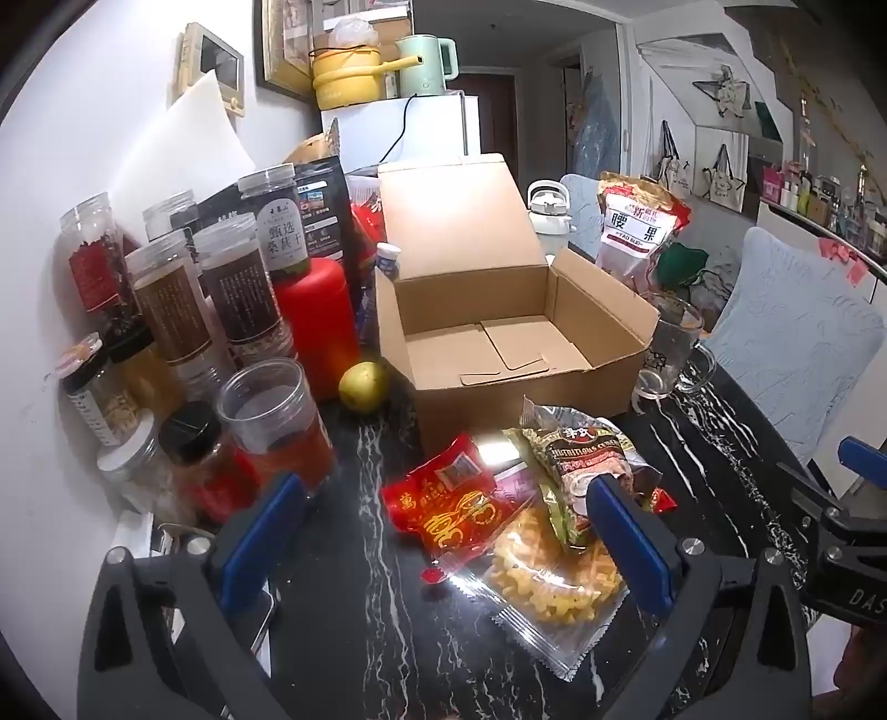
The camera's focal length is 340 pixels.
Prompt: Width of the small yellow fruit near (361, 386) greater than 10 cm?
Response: no

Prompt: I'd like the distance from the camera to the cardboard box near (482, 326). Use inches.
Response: 19.9 in

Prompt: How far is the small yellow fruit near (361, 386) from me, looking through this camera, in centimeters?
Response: 34.7 cm

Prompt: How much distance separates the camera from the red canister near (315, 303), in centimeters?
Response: 32.2 cm

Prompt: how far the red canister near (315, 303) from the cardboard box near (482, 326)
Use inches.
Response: 10.3 in

